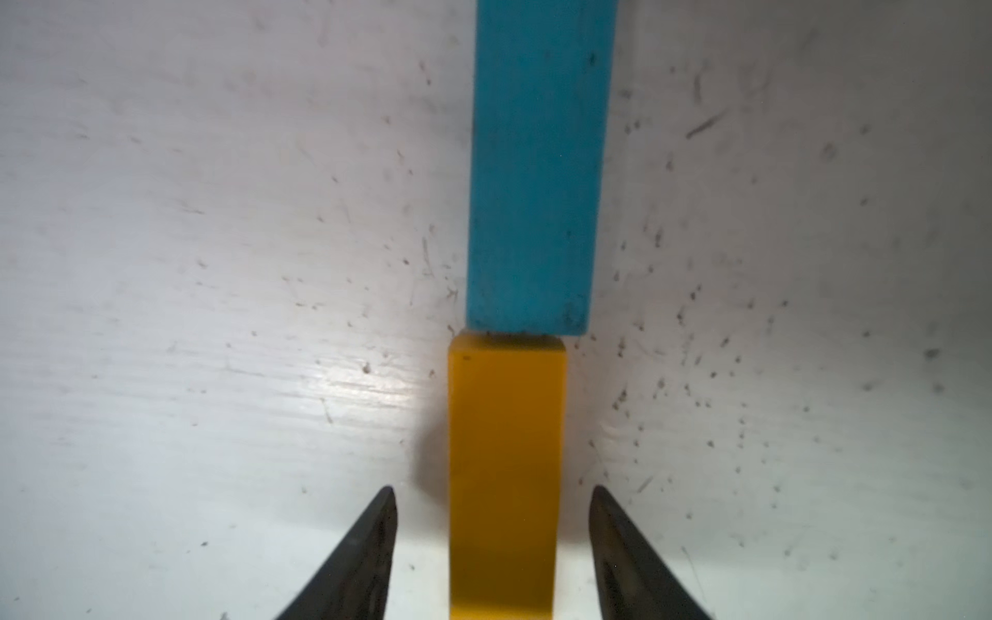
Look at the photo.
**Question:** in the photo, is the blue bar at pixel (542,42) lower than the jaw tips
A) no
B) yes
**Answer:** A) no

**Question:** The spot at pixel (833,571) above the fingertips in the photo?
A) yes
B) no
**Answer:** B) no

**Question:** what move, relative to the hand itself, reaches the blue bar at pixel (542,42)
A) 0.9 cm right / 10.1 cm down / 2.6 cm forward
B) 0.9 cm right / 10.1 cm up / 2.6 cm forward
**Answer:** B) 0.9 cm right / 10.1 cm up / 2.6 cm forward

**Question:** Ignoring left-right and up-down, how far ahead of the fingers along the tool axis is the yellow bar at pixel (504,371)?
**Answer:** 0.7 cm.

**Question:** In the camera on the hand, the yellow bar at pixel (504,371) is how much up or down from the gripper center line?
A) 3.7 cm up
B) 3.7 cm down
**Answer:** A) 3.7 cm up

